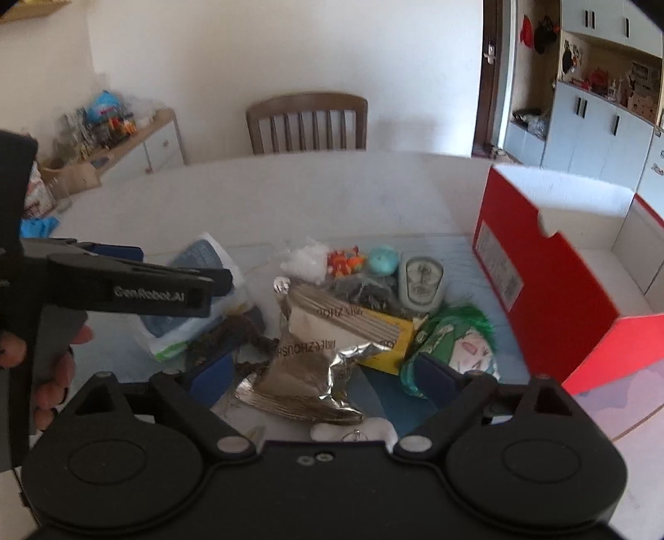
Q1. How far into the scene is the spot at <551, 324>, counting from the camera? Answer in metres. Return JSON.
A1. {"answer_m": 0.184}

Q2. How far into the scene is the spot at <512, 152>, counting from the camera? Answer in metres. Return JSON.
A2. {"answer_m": 2.391}

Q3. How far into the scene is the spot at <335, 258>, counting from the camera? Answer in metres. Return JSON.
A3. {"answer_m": 0.312}

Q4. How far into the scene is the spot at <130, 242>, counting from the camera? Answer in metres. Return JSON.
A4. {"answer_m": 0.385}

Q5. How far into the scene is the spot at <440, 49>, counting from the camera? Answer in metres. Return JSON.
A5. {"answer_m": 0.901}

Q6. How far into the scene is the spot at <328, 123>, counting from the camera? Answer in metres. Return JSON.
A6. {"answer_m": 1.073}

